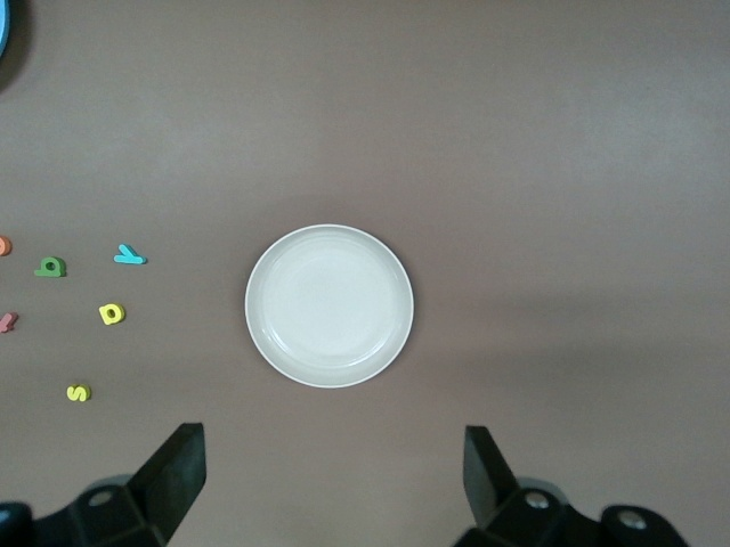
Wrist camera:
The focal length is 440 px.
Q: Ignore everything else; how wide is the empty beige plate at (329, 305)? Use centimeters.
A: I'd say 20.1 cm.
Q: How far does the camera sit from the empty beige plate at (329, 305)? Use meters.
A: Estimated at 0.540 m.
